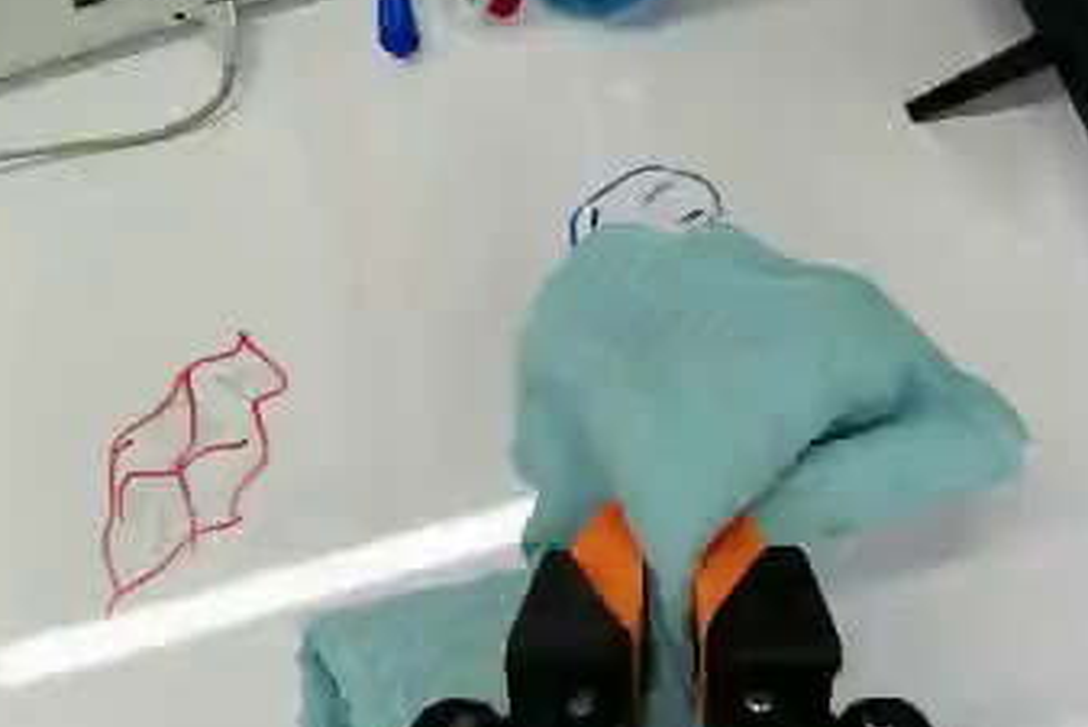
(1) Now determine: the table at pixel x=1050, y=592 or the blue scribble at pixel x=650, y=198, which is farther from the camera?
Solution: the blue scribble
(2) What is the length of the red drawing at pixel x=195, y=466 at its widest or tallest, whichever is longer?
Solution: 10.0 cm
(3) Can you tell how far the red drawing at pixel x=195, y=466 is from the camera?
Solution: 31.1 cm
